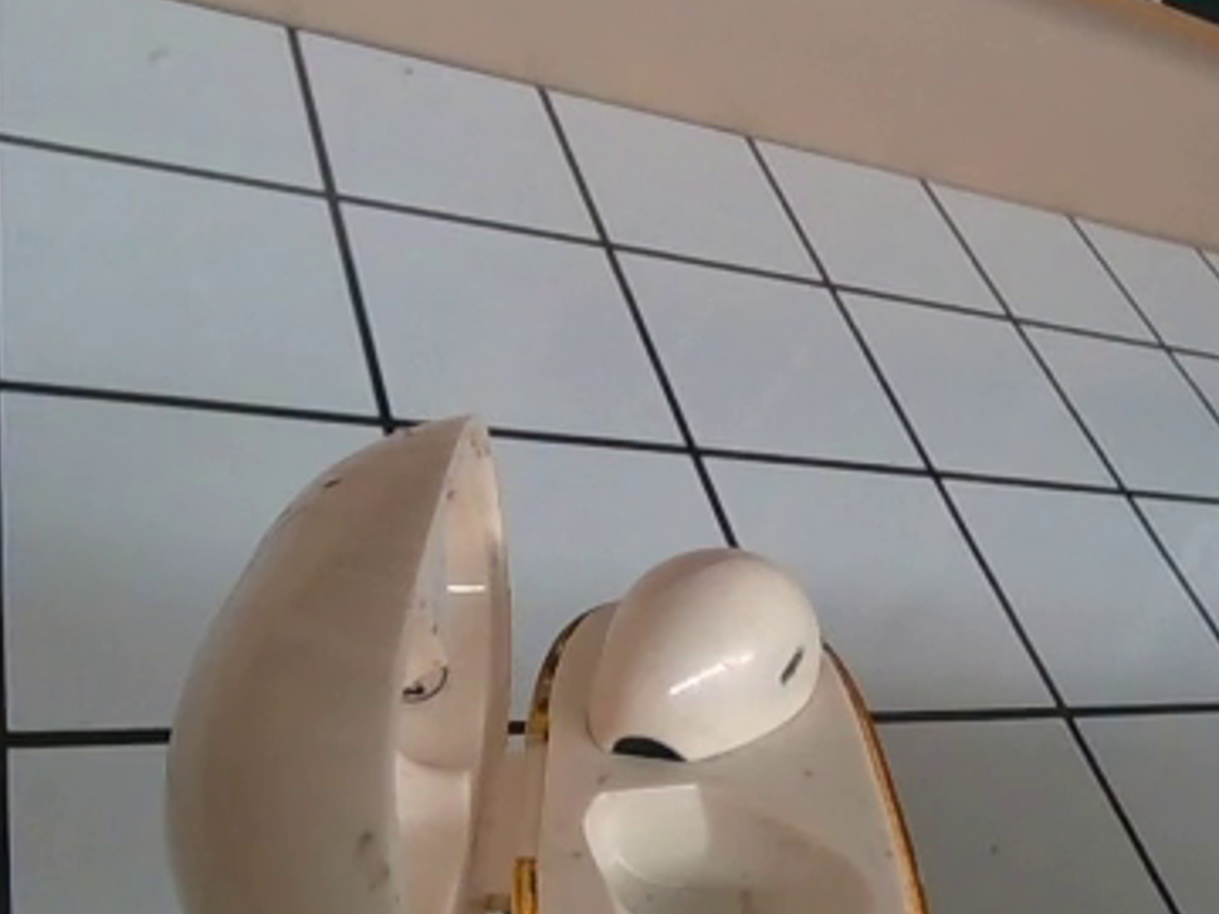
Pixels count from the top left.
From the camera's view, does the earbud sit to the right or to the left of the lid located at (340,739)?
right
Is the earbud under 1.3 inches across? True or false?
True
